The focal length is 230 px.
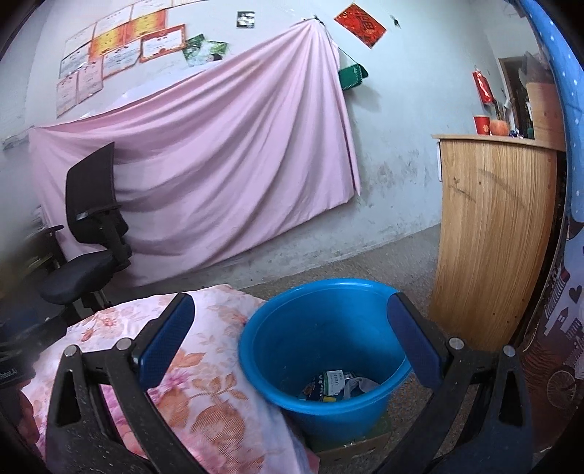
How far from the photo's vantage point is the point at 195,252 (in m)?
1.094

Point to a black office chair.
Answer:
(91, 233)

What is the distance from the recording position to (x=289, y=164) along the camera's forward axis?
42.89 inches

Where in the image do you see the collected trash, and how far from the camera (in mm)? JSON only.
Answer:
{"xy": [338, 385], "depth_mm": 423}

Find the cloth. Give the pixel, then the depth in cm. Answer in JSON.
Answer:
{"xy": [204, 368], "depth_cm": 21.5}

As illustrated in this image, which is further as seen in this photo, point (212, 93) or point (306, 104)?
point (306, 104)

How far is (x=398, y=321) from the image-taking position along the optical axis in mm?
92

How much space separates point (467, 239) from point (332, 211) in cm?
83.8

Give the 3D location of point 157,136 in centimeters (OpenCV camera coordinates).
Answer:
(-63.8, -46.7, 89.5)

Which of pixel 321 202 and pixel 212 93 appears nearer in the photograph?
pixel 212 93

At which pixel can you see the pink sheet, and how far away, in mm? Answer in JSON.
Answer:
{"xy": [219, 157], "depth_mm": 1009}

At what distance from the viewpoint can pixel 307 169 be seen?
1108mm

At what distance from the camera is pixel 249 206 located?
42.95 inches

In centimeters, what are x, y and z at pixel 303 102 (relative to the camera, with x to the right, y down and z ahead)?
(8.0, -67.1, 102.0)

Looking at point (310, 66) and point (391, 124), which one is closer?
point (310, 66)

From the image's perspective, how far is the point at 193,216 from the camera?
1044 millimetres

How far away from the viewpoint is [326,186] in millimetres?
1174

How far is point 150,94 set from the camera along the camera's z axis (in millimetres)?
810

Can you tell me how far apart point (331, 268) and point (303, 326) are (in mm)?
944

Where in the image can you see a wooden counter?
(493, 233)

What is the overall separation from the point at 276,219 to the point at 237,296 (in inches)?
29.91

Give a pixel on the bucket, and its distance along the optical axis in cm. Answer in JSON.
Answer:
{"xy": [277, 361], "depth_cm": 37.9}

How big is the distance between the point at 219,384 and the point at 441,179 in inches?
30.39
